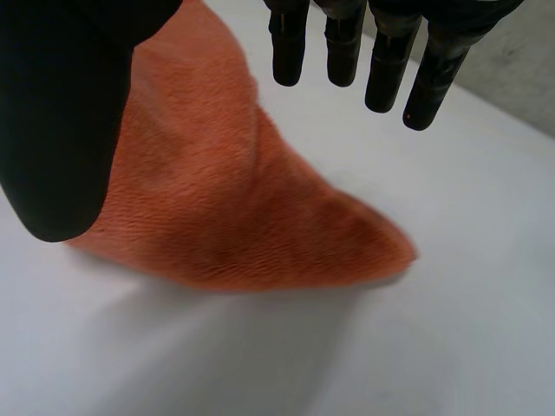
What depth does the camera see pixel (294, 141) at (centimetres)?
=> The distance from the camera to pixel (294, 141) is 29.6 cm.
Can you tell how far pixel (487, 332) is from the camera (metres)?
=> Looking through the camera, pixel (487, 332) is about 0.208 m away.
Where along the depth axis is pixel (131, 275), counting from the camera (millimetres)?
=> The range from the camera to pixel (131, 275) is 167 mm.
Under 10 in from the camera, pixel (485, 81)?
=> no
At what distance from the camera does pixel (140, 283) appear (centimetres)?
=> The depth of pixel (140, 283) is 16.4 cm.
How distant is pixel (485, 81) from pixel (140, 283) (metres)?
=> Measured in 3D, the distance from pixel (140, 283) to pixel (485, 81) is 0.648 m.
